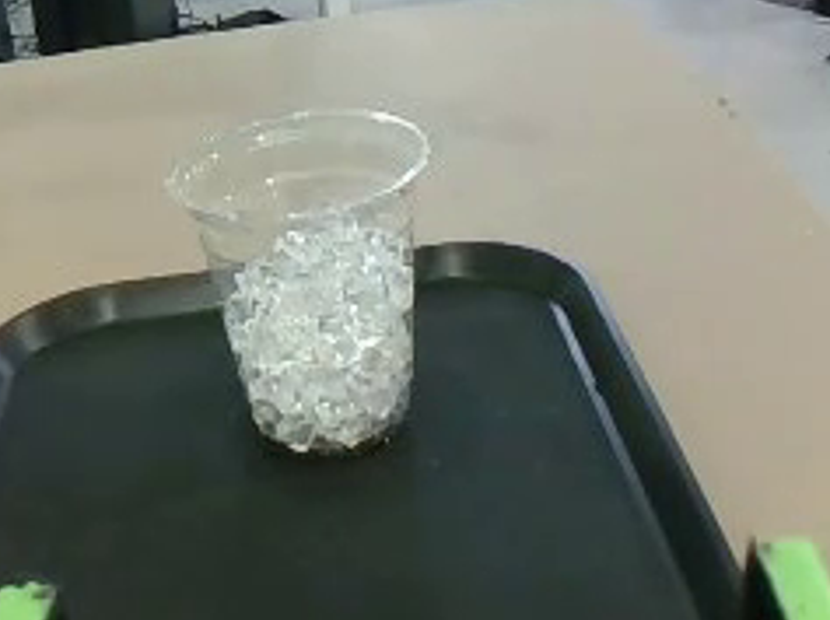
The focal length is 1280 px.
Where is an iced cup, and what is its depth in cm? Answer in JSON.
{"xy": [309, 274], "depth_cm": 39.6}
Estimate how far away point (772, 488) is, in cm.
37.8
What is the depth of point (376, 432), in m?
0.437
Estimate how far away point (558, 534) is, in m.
0.377
